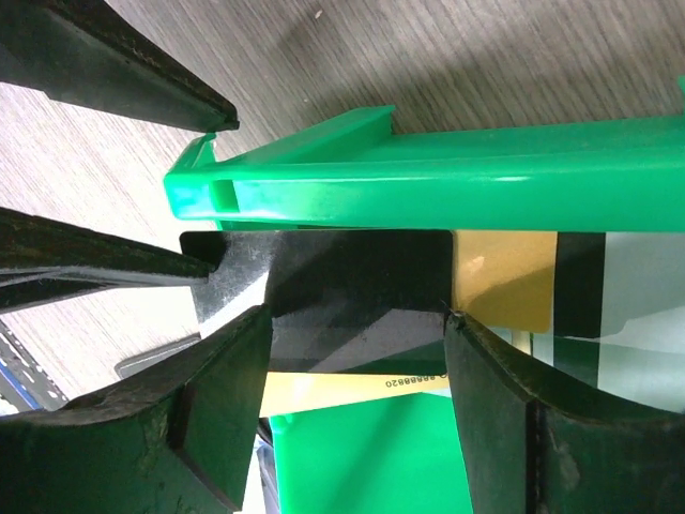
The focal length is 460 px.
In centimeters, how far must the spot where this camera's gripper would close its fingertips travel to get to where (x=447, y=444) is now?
5.4

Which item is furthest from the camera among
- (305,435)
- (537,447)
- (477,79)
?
(305,435)

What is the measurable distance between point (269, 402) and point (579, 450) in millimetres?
132

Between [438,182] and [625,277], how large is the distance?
72 mm

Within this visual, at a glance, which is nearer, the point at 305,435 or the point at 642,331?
the point at 642,331

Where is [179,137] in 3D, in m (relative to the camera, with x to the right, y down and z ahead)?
(-0.069, -0.051, 0.201)

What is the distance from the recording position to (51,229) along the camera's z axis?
10.8 cm

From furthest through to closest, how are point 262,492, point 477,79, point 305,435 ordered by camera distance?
point 262,492 > point 305,435 > point 477,79

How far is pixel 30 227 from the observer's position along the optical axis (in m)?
0.10

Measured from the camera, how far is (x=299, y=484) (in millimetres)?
159

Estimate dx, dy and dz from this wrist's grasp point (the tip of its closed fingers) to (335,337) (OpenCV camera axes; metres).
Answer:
(-0.007, 0.007, 0.005)

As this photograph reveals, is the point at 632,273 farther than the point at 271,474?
No

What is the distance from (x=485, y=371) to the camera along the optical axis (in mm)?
98

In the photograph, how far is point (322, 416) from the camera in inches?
7.01

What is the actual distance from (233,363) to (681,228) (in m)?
0.09

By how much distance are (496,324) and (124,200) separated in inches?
7.51

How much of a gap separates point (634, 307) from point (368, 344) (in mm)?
79

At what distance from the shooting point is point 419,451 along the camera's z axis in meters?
0.15

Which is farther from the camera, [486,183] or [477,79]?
[477,79]

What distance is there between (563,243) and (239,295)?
0.10 m

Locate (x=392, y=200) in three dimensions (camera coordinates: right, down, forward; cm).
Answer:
(0.8, -0.9, 7.7)

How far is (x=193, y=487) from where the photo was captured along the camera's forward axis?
0.273 feet

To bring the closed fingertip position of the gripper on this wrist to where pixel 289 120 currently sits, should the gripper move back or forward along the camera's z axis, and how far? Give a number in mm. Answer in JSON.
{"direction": "forward", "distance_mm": 21}

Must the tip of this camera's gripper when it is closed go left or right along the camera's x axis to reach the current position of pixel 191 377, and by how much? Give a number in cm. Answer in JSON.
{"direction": "left", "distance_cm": 3.3}

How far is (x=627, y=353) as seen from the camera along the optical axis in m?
0.12

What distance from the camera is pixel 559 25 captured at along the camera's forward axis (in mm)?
118

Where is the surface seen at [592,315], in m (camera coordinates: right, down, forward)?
(0.068, 0.016, 0.121)
